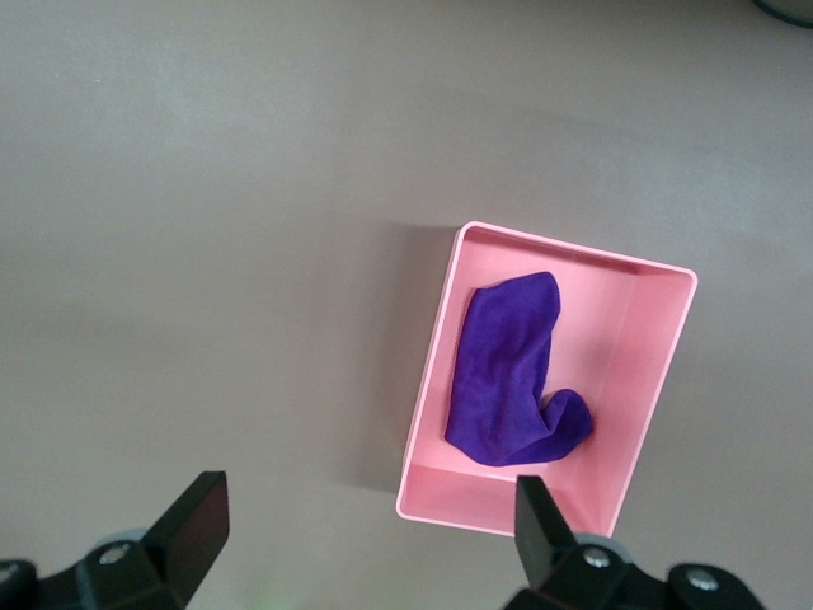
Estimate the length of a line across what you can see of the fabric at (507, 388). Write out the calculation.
True span ≈ 22.1 cm
Opposite edges: (483, 289), (526, 461)
Span in pixels = √((526 − 483)² + (461 − 289)²) = 177 px
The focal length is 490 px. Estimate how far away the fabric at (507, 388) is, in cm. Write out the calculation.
Depth = focal length × true span / span in pixels = 490 × 22.1 / 177 = 61.2 cm
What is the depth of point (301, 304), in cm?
57.5
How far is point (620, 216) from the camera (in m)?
0.564
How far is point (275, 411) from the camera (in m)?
0.602
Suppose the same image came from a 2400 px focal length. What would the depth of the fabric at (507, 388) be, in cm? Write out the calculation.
Depth = focal length × true span / span in pixels = 2400 × 22.1 / 177 = 299.7 cm
